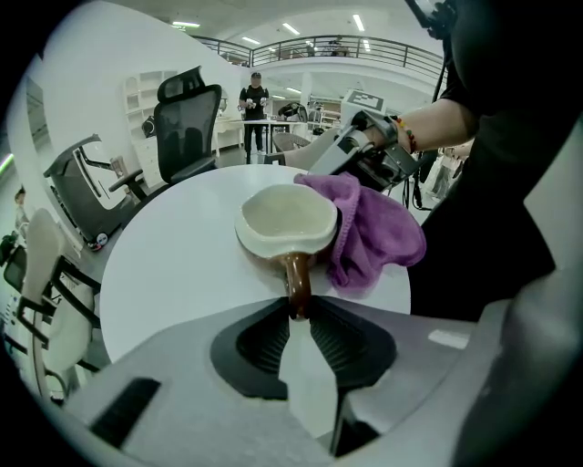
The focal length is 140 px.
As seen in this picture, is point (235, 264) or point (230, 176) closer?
point (235, 264)

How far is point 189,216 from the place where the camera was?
0.674 ft

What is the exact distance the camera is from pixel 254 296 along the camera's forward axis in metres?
0.138

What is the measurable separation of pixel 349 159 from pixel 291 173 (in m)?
0.218

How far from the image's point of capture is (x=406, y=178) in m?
0.151

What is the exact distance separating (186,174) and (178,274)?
0.431 m

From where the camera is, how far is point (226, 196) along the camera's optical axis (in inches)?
9.98

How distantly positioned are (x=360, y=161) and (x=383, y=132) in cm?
5.2

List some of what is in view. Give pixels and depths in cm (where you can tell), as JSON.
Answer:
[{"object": "brown handle", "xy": [296, 278], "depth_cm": 10.1}, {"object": "person standing", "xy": [253, 96]}, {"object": "black office chair", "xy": [187, 123], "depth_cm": 54.8}]

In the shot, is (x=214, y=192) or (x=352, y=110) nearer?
(x=352, y=110)

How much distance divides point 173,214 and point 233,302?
0.205m

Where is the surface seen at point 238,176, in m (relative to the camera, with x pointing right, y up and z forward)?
(-0.145, 0.135, 0.313)

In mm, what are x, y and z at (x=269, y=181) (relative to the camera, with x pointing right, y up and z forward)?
(-65, 117, 309)

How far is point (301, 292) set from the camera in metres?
0.098

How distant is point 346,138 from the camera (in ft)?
0.491

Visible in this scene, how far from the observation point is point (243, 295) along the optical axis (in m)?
0.136

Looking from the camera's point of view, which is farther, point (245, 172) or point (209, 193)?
point (245, 172)

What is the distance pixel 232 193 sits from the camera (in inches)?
10.32
